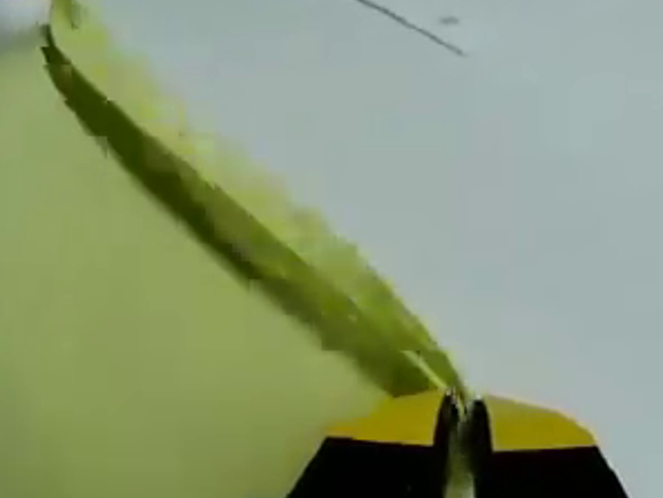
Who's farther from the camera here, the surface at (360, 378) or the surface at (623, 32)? The surface at (623, 32).
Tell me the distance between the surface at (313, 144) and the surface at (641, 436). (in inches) About 7.2 inches.
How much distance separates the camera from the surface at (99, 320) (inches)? About 5.7 inches.
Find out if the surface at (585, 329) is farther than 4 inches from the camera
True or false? True.
